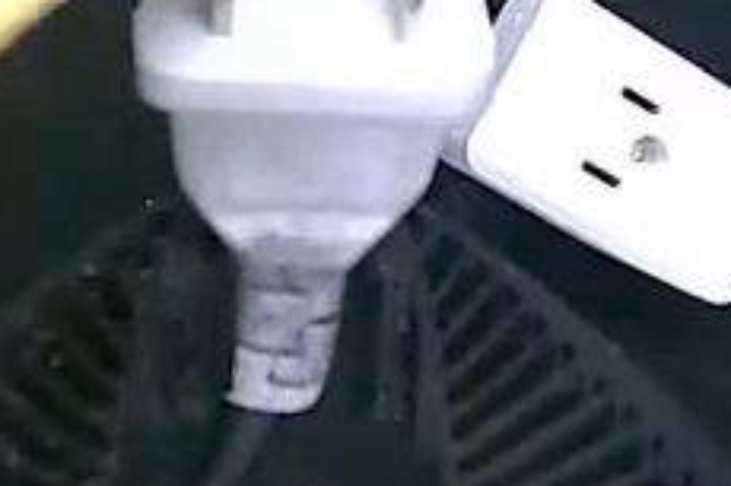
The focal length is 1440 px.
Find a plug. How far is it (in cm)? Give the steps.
Location: (313, 77)
Edge pixels: (173, 141), (483, 87)
Apparent span = √((483 - 173)² + (141 - 87)²) = 315 px
Actual span ≈ 2.5 cm
Distance = focal length × actual span / apparent span = 1440 × 2.5 / 315 = 11.4 cm
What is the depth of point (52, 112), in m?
0.211
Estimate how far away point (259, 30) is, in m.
0.107
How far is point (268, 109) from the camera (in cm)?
10.7
